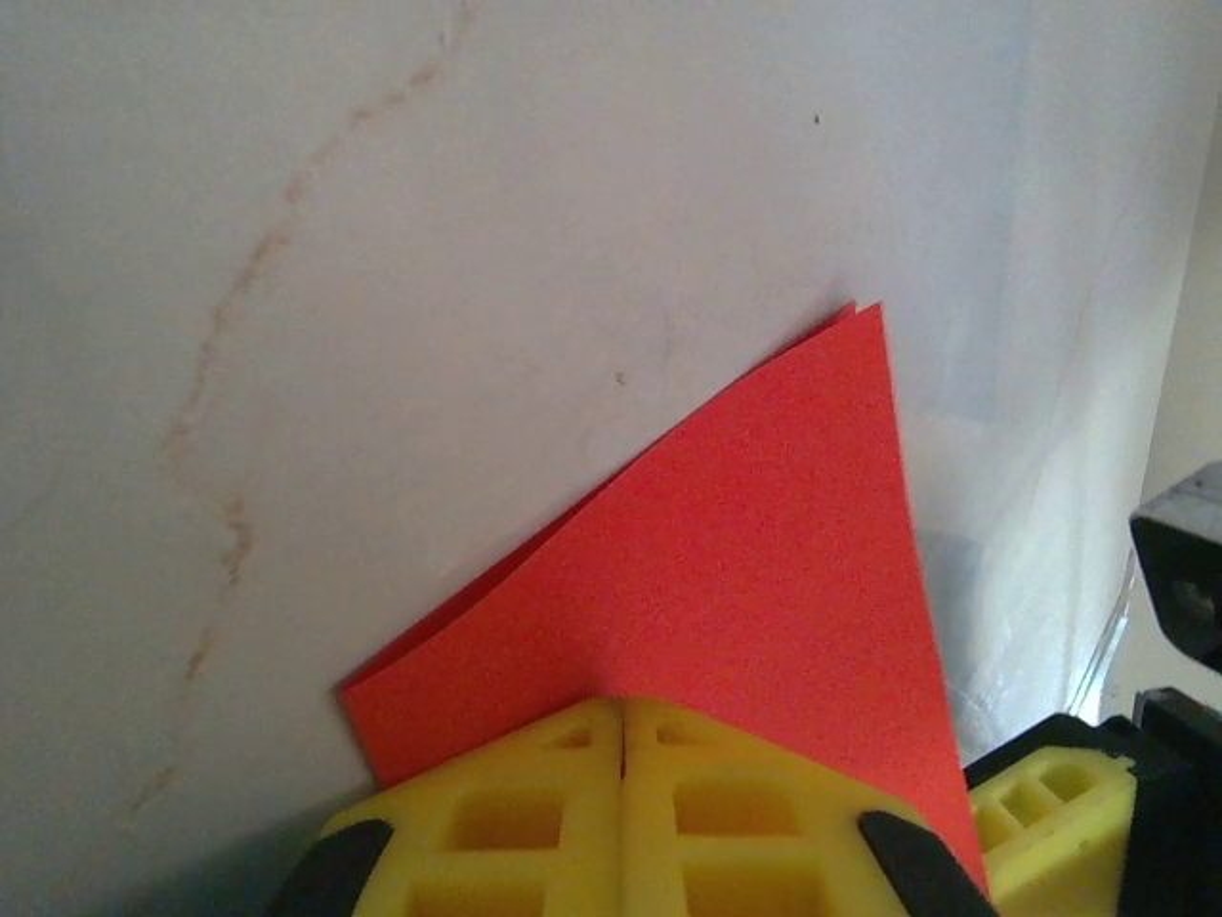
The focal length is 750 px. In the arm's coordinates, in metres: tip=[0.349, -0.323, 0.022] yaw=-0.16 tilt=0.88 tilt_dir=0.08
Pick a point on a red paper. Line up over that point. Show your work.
Red paper: at (736, 577)
Spot straight below the gripper: (603, 726)
Offset right in the image: about 0.025 m
Offset up in the image: about 0.013 m
Image right, in the arm's axes = (cos(yaw), sin(yaw)) = (cos(-0.16), sin(-0.16)) = (0.987, -0.159)
Image up, in the arm's axes = (-sin(yaw), cos(yaw)) = (0.159, 0.987)
Move = offset right * image right + offset up * image up = 0.025 * (0.987, -0.159) + 0.013 * (0.159, 0.987) = (0.027, 0.009) m
New position = tip + move = (0.349, -0.323) + (0.027, 0.009) = (0.376, -0.314) m
Distance to move = sqrt(0.027^2 + 0.009^2) = 0.028 m
Lined up to begin with (within 0.02 m)? 0.028 >= 0.02, so no
